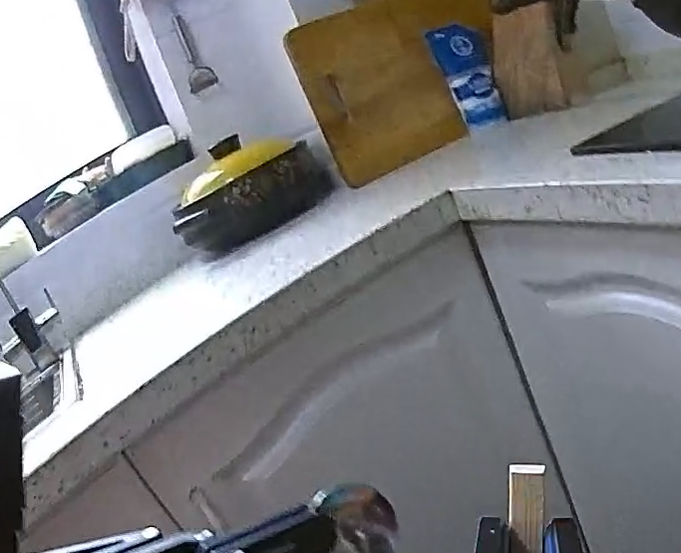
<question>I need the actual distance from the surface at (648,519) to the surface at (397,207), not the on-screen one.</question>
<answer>533 mm</answer>
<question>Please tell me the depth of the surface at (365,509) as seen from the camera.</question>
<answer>237 mm</answer>
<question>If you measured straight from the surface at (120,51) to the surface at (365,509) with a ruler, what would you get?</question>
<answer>1166 mm</answer>
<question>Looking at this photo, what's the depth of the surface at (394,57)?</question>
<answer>967 mm</answer>
